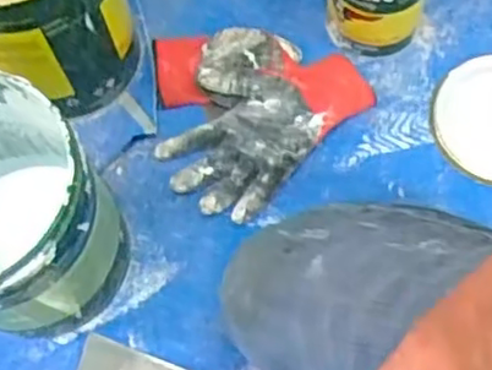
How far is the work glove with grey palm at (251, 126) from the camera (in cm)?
78.9
